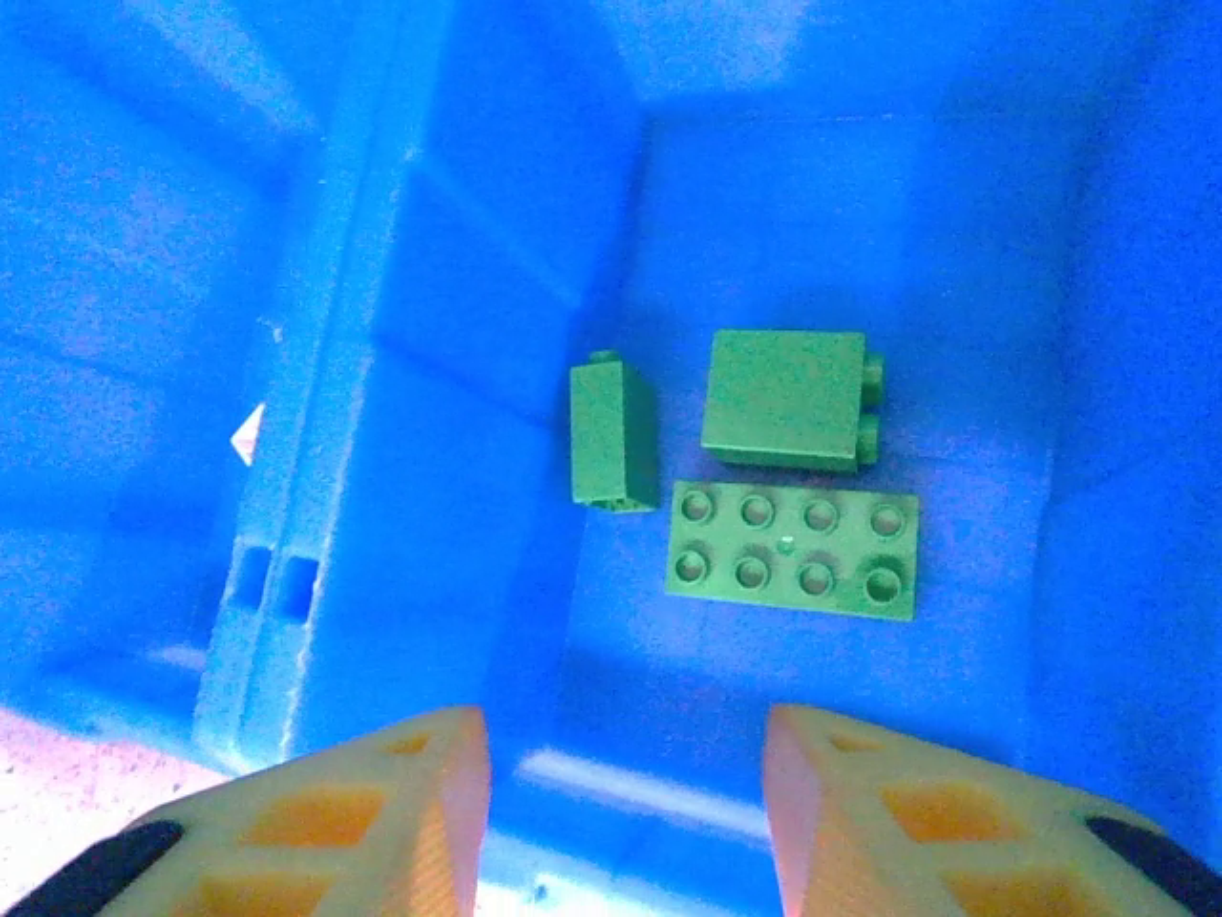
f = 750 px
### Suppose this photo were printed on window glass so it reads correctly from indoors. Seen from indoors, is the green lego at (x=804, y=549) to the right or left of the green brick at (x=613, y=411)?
right

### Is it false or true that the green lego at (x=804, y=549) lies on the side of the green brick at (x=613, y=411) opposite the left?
true

